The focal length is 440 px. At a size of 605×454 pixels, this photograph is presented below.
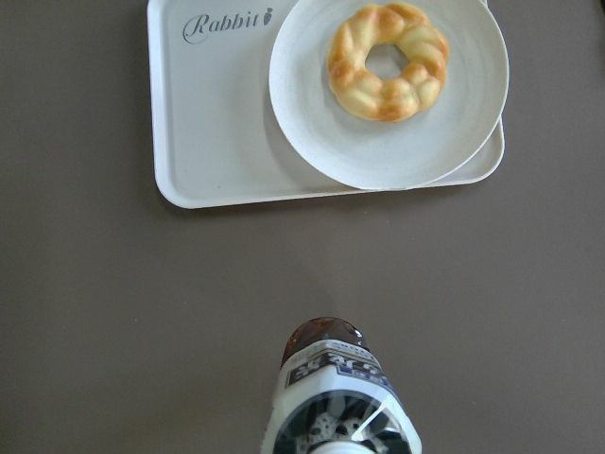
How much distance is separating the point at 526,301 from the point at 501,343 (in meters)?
0.04

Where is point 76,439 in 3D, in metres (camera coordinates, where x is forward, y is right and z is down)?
(0.395, -0.207, 0.194)

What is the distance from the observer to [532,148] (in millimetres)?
379

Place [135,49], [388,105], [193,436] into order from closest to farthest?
1. [388,105]
2. [193,436]
3. [135,49]

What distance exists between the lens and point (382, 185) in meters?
0.37

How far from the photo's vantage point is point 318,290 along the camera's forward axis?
386 mm

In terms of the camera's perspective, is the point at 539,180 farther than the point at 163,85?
No

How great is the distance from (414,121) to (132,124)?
0.26 meters

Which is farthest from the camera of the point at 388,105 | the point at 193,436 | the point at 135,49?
the point at 135,49

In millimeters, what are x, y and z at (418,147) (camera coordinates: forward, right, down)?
(382, 100, -69)

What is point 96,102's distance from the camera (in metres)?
0.42

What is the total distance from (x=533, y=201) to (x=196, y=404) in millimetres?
344

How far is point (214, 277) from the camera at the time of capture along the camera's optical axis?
0.40 m

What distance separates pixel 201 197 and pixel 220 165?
34 millimetres

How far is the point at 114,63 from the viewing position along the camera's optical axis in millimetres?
420

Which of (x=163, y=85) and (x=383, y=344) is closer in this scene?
(x=383, y=344)

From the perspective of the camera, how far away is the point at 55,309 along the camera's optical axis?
407 mm

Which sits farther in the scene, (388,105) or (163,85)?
(163,85)

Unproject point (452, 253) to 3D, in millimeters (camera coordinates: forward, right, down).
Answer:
(378, 129, 25)

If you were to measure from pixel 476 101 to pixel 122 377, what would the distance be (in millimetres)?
398

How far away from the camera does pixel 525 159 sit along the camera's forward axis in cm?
37.9

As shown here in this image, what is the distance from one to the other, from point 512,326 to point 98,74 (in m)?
0.44

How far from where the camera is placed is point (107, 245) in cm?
40.7
